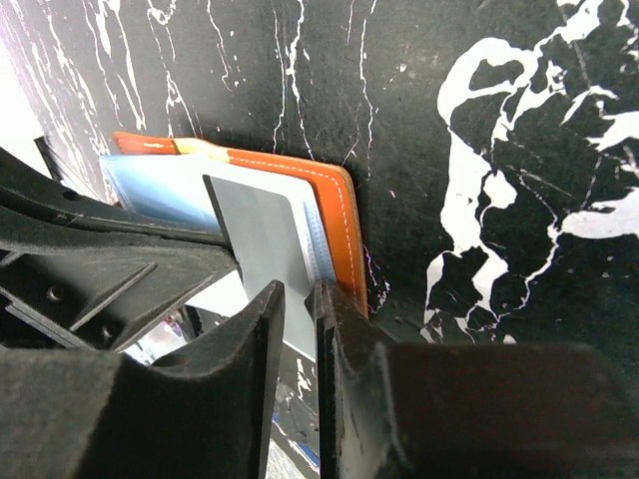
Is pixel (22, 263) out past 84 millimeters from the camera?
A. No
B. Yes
B. Yes
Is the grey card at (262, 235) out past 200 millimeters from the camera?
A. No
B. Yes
A. No
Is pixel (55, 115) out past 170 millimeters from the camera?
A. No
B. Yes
B. Yes
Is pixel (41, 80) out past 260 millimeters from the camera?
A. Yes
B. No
A. Yes
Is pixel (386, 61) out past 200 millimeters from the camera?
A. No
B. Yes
A. No
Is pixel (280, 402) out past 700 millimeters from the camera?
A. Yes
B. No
B. No
